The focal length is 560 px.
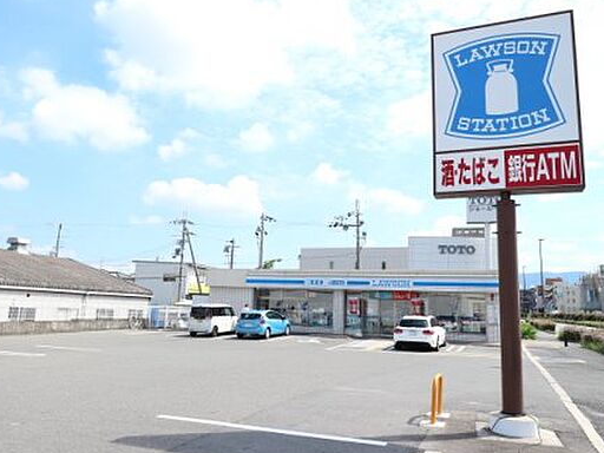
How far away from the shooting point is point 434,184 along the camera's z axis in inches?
337

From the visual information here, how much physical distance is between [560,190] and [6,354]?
1613 cm

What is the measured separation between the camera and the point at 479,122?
27.9ft

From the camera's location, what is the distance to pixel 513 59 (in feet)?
27.7

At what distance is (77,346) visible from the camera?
20.9 m

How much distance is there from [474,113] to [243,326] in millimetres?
21615

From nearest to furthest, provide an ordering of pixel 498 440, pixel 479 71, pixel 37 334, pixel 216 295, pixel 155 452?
1. pixel 155 452
2. pixel 498 440
3. pixel 479 71
4. pixel 37 334
5. pixel 216 295

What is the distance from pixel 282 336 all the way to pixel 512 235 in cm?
2367

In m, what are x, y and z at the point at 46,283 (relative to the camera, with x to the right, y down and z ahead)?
(-14.19, 3.18, 30.67)

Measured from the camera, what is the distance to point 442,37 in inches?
354

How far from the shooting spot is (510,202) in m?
8.16

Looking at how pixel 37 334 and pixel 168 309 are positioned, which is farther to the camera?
pixel 168 309

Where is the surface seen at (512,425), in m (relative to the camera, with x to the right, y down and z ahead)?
(2.70, 2.56, 7.33)

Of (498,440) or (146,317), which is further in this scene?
(146,317)

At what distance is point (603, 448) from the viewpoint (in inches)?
278

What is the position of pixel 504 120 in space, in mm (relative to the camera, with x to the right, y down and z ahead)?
(2963, -1548, 8321)

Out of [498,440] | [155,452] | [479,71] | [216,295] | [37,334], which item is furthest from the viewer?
[216,295]

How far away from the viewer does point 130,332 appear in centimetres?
3205

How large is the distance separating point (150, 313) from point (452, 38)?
32624 millimetres

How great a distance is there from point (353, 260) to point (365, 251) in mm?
2417

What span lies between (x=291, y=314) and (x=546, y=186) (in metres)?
27.8

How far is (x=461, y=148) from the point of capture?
850cm

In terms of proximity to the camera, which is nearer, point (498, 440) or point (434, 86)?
point (498, 440)
